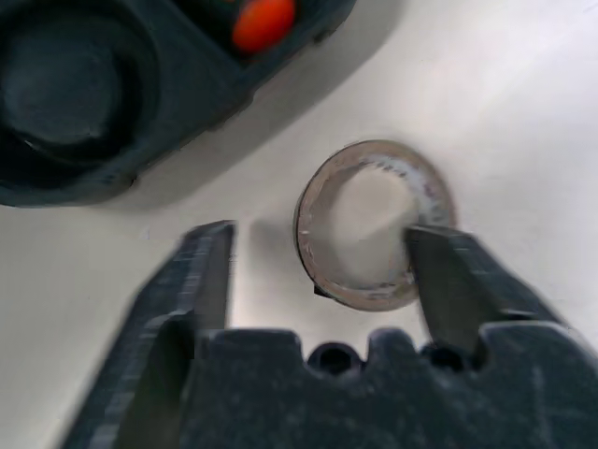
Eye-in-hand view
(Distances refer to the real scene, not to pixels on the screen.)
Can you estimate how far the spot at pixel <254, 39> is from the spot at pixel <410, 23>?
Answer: A straight line from the spot at pixel <410, 23> to the spot at pixel <254, 39> would be 0.059 meters long.
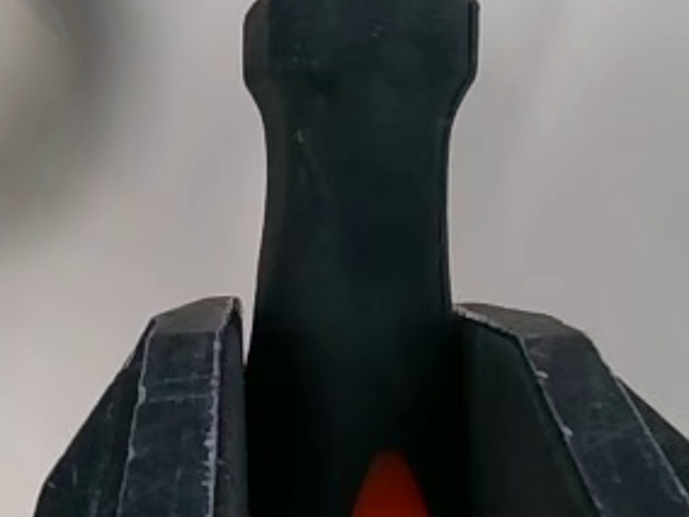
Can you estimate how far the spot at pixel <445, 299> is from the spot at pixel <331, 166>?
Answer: A straight line from the spot at pixel <331, 166> to the spot at pixel <445, 299> would be 0.018 meters long.
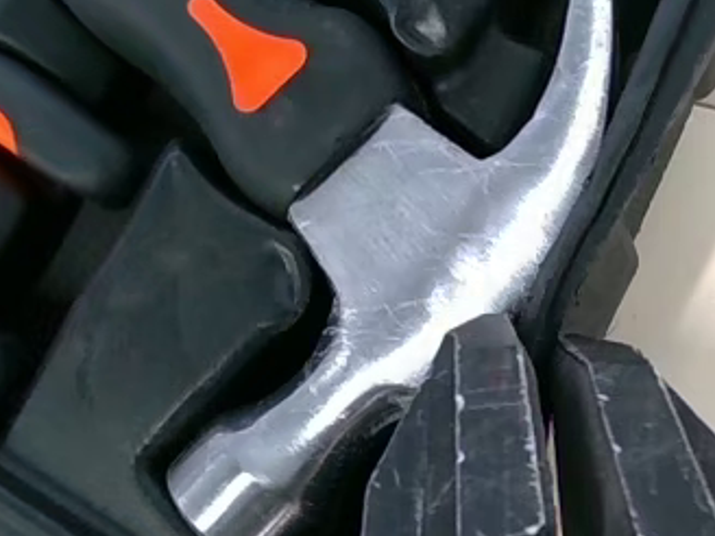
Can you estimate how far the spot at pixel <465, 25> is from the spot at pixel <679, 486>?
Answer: A straight line from the spot at pixel <679, 486> to the spot at pixel <465, 25> would be 0.083 meters long.
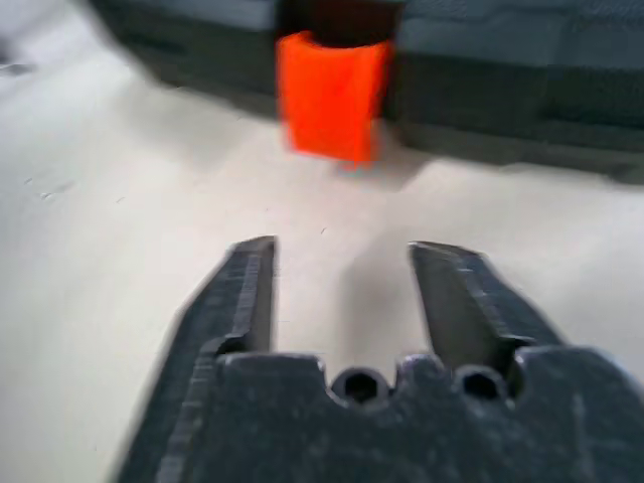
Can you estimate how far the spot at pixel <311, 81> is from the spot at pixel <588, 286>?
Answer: A straight line from the spot at pixel <588, 286> to the spot at pixel <311, 81> would be 0.104 meters long.
